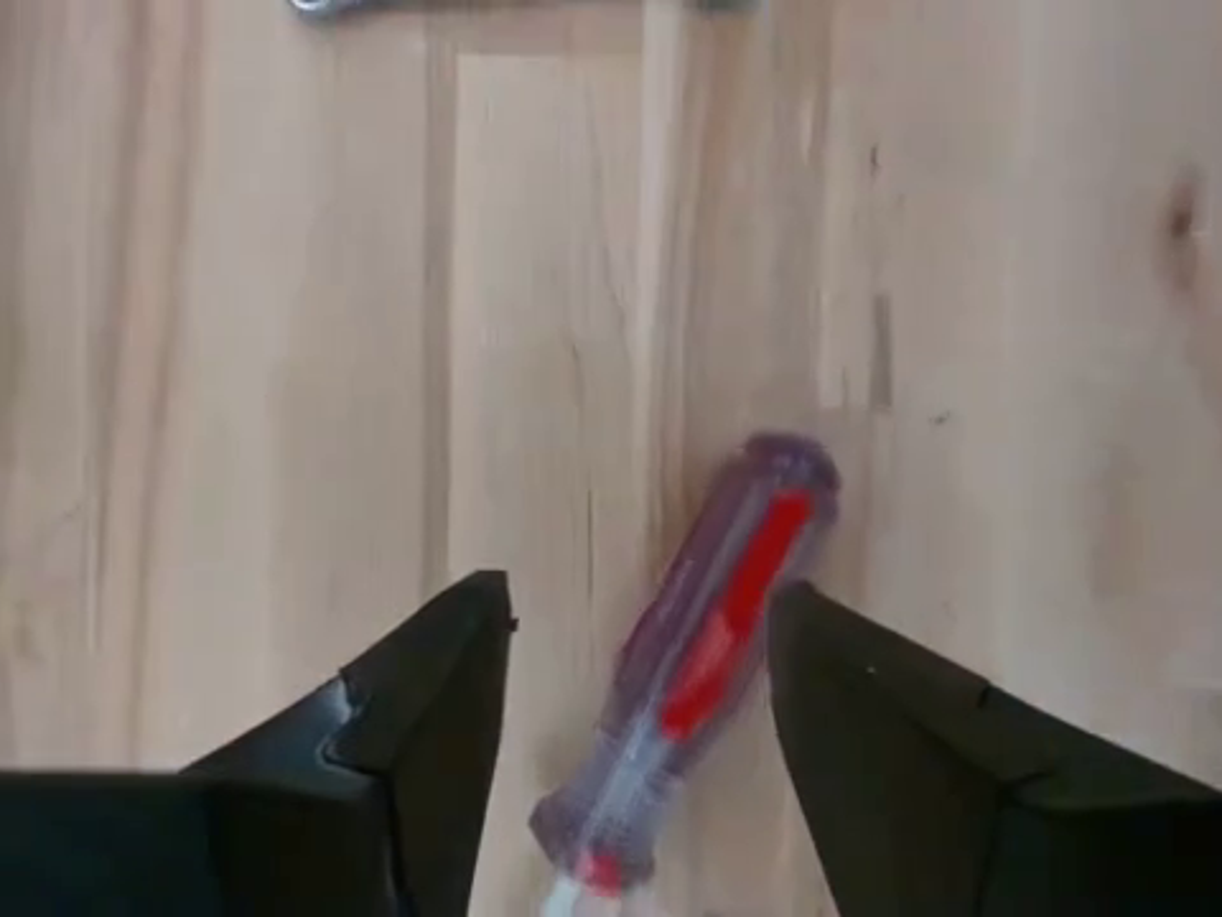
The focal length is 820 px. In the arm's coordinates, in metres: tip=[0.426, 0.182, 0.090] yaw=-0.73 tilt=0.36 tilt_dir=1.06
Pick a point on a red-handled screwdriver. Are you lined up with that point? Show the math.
Red-handled screwdriver: at (688, 648)
Going straight down, the gripper lands at: (637, 533)
Error right in the picture ≈ 0.012 m
Error up in the picture ≈ -0.024 m
Picture right, in the arm's axes = (cos(yaw), sin(yaw)) = (cos(-0.73), sin(-0.73)) = (0.745, -0.667)
Picture up, in the arm's axes = (-sin(yaw), cos(yaw)) = (0.667, 0.745)
Move = error right * picture right + error up * picture up = 0.012 * (0.745, -0.667) + (-0.024) * (0.667, 0.745) = (-0.007, -0.026) m
Goal = tip + move = (0.426, 0.182) + (-0.007, -0.026) = (0.419, 0.156) m
Length of the move = sqrt((-0.007)^2 + (-0.026)^2) = 0.027 m
Lined up (within 0.02 m)? 0.027 >= 0.02, so no
